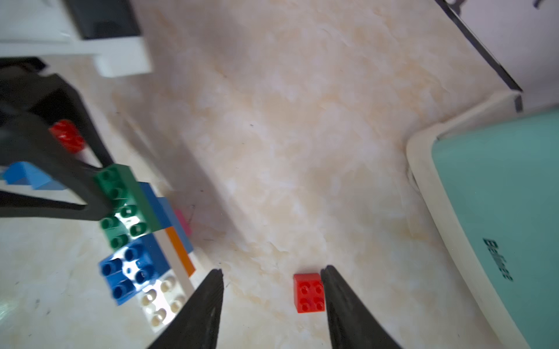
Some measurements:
[request] Horizontal direction for moving the green brick at (132, 221) to the small red lego brick at (307, 282)? (left/right)
Options: left | right
[reply] right
[request] What's the sideways direction that gets the gripper in line with the blue brick at (138, 263)?
Options: right | left
[reply] left
[request] To place the green brick at (132, 221) at the small red lego brick at (307, 282), would a person move it down or up in the picture?
Options: down | up
[reply] down
[request] Is the small red lego brick at (307, 282) a place that the blue brick at (138, 263) reaches by moving closer to the camera or farther from the camera?
Options: farther | closer
[reply] farther
